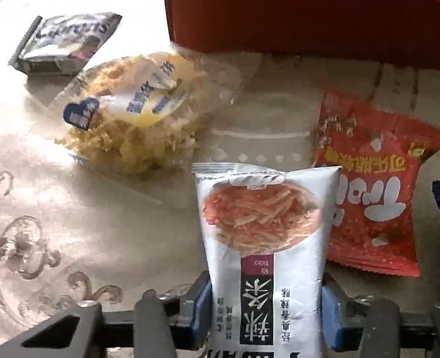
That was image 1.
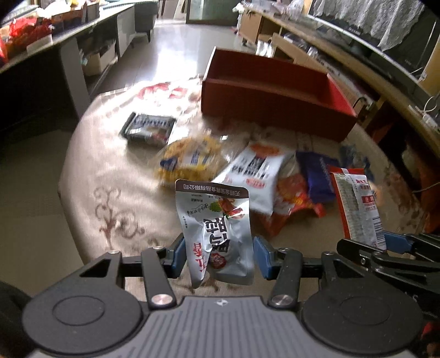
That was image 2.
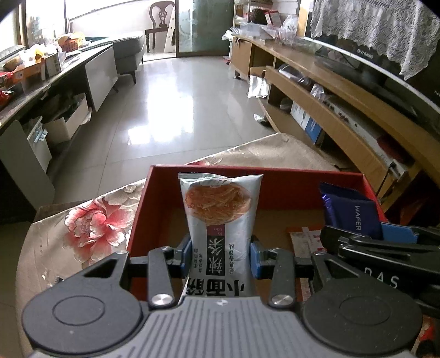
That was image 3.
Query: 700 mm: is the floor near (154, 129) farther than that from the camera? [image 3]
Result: Yes
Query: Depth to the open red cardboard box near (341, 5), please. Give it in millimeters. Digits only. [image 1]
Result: 196
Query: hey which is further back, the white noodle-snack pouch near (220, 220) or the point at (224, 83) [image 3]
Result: point at (224, 83)
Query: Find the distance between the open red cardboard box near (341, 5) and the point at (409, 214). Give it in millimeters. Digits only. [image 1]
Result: 132
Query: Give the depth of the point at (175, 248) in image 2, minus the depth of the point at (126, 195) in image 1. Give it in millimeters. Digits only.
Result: -72
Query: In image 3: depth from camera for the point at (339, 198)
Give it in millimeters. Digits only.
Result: 153
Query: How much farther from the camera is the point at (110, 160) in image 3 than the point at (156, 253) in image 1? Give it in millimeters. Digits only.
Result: 561
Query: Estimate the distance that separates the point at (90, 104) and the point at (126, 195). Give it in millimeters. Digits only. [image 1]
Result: 50
